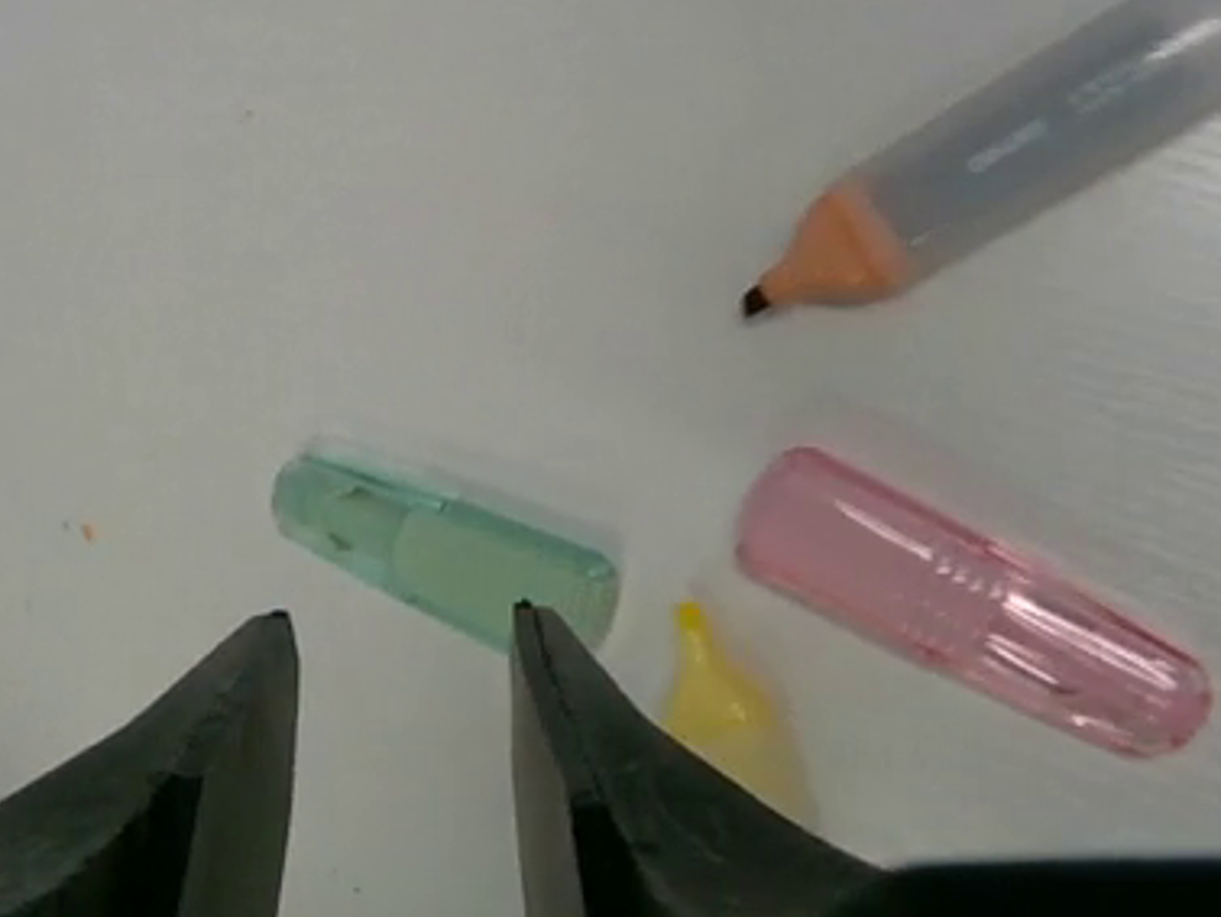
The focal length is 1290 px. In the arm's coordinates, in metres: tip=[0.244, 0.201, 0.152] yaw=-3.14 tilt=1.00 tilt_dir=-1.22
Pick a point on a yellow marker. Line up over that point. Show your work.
Yellow marker: at (723, 717)
Spot straight below the gripper: (718, 584)
Gap right in the image ~ 0.003 m
Gap up in the image ~ -0.026 m
Image right, in the arm's axes = (cos(yaw), sin(yaw)) = (cos(-3.14), sin(-3.14)) = (-1.000, -0.002)
Image up, in the arm's axes = (-sin(yaw), cos(yaw)) = (0.002, -1.000)
Move = gap right * image right + gap up * image up = 0.003 * (-1.000, -0.002) + (-0.026) * (0.002, -1.000) = (-0.003, 0.026) m
Goal = tip + move = (0.244, 0.201) + (-0.003, 0.026) = (0.241, 0.227) m
Length of the move = sqrt((-0.003)**2 + 0.026**2) = 0.026 m
Lined up already (within 0.02 m)? 0.026 >= 0.02, so no
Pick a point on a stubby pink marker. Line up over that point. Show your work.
Stubby pink marker: at (824, 539)
Spot straight below the gripper: (718, 584)
Gap right in the image ~ 0.023 m
Gap up in the image ~ 0.009 m
Image right, in the arm's axes = (cos(yaw), sin(yaw)) = (cos(-3.14), sin(-3.14)) = (-1.000, -0.002)
Image up, in the arm's axes = (-sin(yaw), cos(yaw)) = (0.002, -1.000)
Move = gap right * image right + gap up * image up = 0.023 * (-1.000, -0.002) + 0.009 * (0.002, -1.000) = (-0.023, -0.009) m
Goal = tip + move = (0.244, 0.201) + (-0.023, -0.009) = (0.221, 0.192) m
Length of the move = sqrt((-0.023)**2 + (-0.009)**2) = 0.025 m
Lined up already (within 0.02 m)? 0.025 >= 0.02, so no
